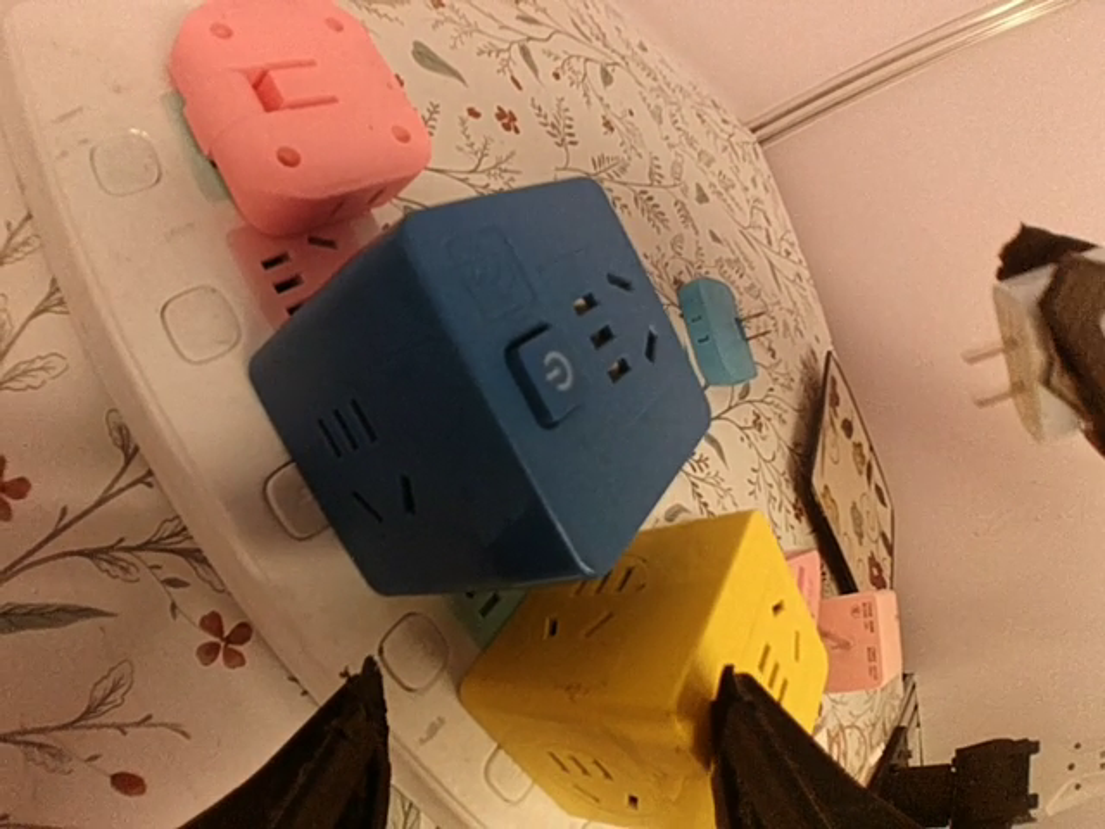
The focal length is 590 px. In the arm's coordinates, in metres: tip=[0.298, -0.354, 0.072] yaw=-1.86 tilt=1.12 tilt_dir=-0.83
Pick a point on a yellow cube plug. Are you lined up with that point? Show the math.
Yellow cube plug: pixel (656, 665)
Spot straight below the gripper: (425, 693)
Gap right in the picture ~ 0.014 m
Gap up in the picture ~ 0.006 m
Picture right, in the arm's axes = (cos(yaw), sin(yaw)) = (cos(-1.86), sin(-1.86)) = (-0.285, -0.958)
Picture up, in the arm's axes = (-sin(yaw), cos(yaw)) = (0.958, -0.285)
Move = gap right * picture right + gap up * picture up = 0.014 * (-0.285, -0.958) + 0.006 * (0.958, -0.285) = (0.002, -0.015) m
Target = tip + move = (0.298, -0.354) + (0.002, -0.015) = (0.300, -0.369) m
Distance to move = sqrt(0.002**2 + (-0.015)**2) = 0.015 m
Lined up (within 0.02 m)? 0.015 < 0.02, so yes
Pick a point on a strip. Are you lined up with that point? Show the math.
Strip: pixel (104, 296)
Spot straight below the gripper: (425, 693)
Gap right in the picture ~ -0.084 m
Gap up in the picture ~ 0.065 m
Picture right, in the arm's axes = (cos(yaw), sin(yaw)) = (cos(-1.86), sin(-1.86)) = (-0.285, -0.958)
Picture up, in the arm's axes = (-sin(yaw), cos(yaw)) = (0.958, -0.285)
Move = gap right * picture right + gap up * picture up = -0.084 * (-0.285, -0.958) + 0.065 * (0.958, -0.285) = (0.086, 0.062) m
Target = tip + move = (0.298, -0.354) + (0.086, 0.062) = (0.384, -0.292) m
Distance to move = sqrt(0.086**2 + 0.062**2) = 0.106 m
Lined up (within 0.02 m)? 0.106 >= 0.02, so no
